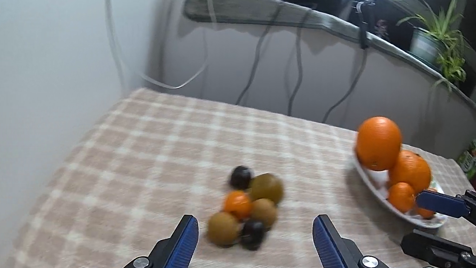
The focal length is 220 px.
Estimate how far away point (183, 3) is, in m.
0.374
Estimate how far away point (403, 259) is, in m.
0.188
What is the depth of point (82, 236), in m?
0.135
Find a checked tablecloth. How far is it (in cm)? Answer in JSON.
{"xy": [123, 174], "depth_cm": 19.9}
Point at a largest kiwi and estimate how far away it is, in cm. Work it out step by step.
Pixel: (266, 188)
Edge pixels: (250, 184), (283, 191)
Size in pixels = sqrt((283 - 250)**2 + (191 - 184)**2) = 34 px
Actual size ~ 3.3 cm
Depth = focal length * actual size / size in pixels = 220 * 3.3 / 34 = 21.4 cm
